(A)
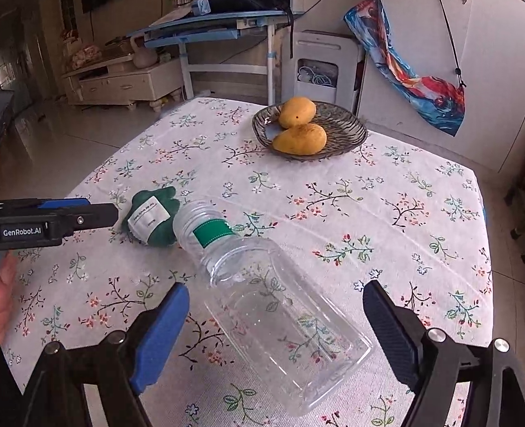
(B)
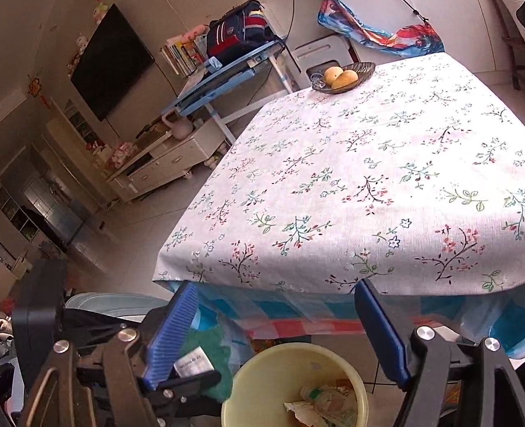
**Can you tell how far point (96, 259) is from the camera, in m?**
about 2.201 m

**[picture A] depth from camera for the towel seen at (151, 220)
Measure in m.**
about 0.205 m

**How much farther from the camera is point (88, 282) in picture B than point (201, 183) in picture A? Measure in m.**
1.671 m

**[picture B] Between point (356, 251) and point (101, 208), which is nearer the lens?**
point (356, 251)

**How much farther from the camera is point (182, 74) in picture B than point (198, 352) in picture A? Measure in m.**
1.329 m

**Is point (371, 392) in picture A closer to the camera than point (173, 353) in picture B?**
no

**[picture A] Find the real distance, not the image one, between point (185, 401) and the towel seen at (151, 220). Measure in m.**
about 0.148 m

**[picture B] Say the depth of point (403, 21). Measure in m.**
about 0.796 m

